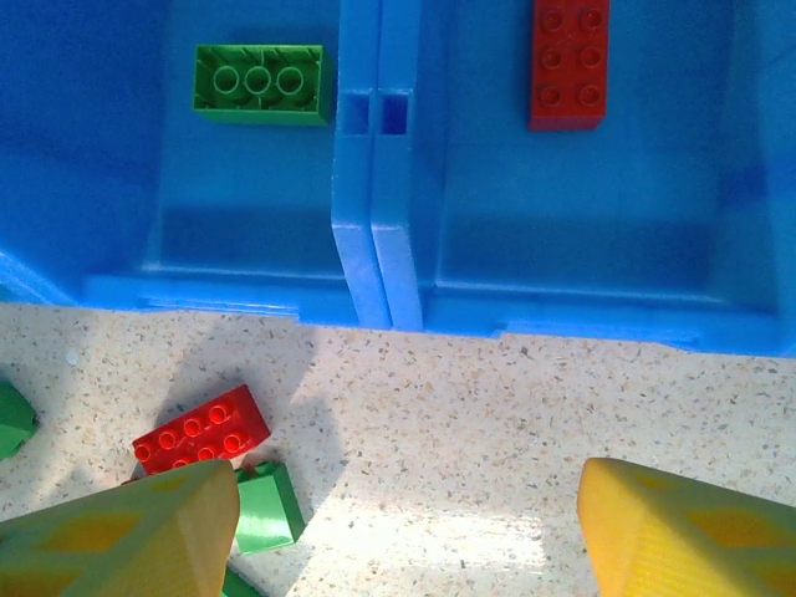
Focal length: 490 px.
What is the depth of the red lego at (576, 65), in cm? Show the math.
Actual size ≈ 3.2 cm
Edge pixels: (531, 64), (605, 67)
Apparent size = √((605 − 531)² + (67 − 64)²) = 74 px
Depth = focal length × actual size ÷ apparent size = 490 × 3.2 ÷ 74 = 21.2 cm
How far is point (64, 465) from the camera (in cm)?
28.3
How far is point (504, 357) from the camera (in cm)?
24.3
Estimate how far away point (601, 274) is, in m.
0.23
